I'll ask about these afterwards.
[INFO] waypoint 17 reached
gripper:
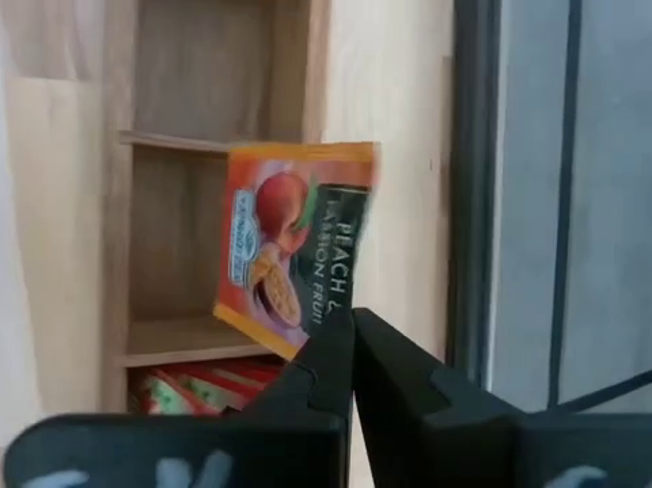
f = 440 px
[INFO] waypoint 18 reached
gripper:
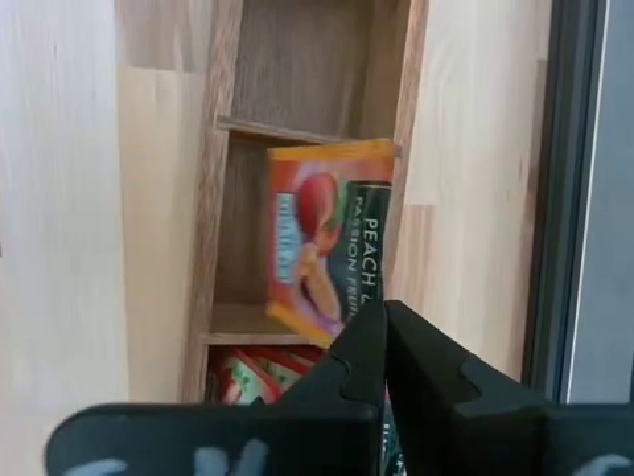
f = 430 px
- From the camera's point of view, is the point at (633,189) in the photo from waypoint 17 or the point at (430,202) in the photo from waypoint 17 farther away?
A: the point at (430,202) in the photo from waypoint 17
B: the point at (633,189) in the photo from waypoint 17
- B
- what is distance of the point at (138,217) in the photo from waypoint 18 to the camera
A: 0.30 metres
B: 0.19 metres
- B
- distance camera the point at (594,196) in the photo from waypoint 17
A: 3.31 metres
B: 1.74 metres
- B
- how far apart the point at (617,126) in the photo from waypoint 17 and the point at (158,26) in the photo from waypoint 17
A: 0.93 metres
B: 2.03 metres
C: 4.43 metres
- B
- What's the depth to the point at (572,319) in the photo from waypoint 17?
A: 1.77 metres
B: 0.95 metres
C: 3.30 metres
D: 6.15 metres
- A
